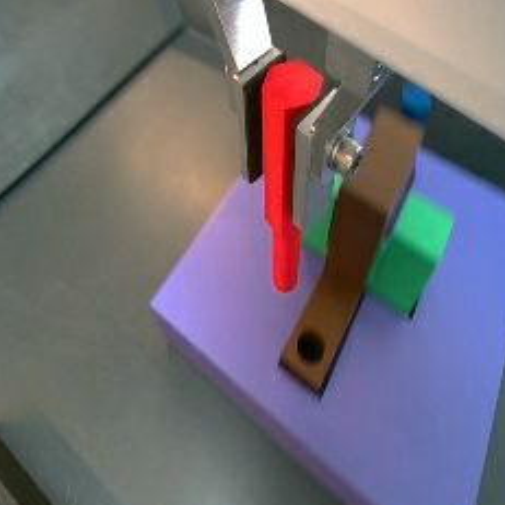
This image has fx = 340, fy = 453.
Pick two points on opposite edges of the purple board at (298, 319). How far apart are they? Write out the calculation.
Physical size ≈ 24.5 cm
Opposite edges: (160, 291), (502, 362)
Size in the image = √((502 - 160)² + (362 - 291)²) = 349 px
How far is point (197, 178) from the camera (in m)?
0.373
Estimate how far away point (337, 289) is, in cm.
24.4
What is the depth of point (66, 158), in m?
0.384
